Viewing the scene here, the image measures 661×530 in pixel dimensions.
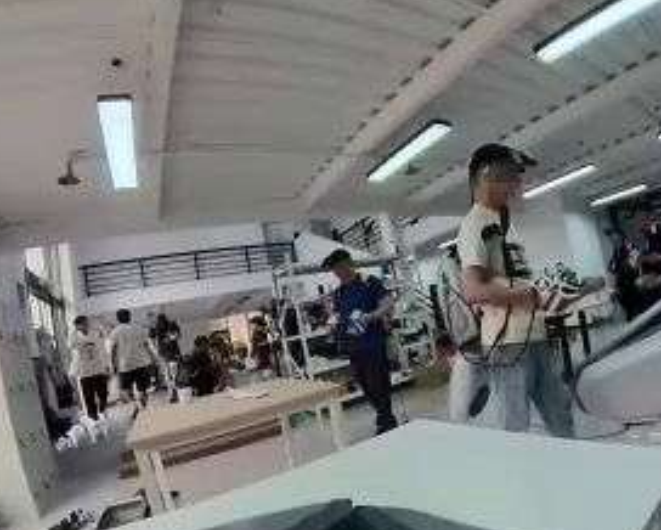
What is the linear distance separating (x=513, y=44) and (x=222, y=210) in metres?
3.68

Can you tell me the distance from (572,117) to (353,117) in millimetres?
2449

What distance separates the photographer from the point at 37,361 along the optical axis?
3.39 m

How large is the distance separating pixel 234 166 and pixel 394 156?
166.2 cm

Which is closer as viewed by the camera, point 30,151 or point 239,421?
point 239,421

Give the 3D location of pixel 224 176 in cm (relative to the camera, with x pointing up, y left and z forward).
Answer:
(100.1, 116.7, 404.0)

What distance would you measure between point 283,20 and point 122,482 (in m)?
3.84

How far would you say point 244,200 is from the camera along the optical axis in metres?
4.83

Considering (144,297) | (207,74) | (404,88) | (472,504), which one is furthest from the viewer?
(144,297)

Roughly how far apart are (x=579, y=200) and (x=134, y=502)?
6409 mm

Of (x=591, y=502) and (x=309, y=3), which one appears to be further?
(x=309, y=3)

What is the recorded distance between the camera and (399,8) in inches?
83.91

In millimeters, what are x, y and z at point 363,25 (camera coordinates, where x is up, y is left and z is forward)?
(1581, -200, 2255)

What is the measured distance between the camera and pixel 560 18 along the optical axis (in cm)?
223.8

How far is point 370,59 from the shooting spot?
102.75 inches

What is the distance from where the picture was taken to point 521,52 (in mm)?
2648

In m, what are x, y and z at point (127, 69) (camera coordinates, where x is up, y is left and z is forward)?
(1.292, 1.292, 2.131)

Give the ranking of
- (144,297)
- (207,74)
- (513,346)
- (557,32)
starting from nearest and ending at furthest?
(513,346)
(557,32)
(207,74)
(144,297)

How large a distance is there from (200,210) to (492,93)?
357.2 cm

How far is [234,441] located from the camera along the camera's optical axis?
3642 millimetres

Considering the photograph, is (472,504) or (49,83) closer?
(472,504)

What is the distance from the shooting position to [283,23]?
6.957 feet

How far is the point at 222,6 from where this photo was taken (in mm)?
1884
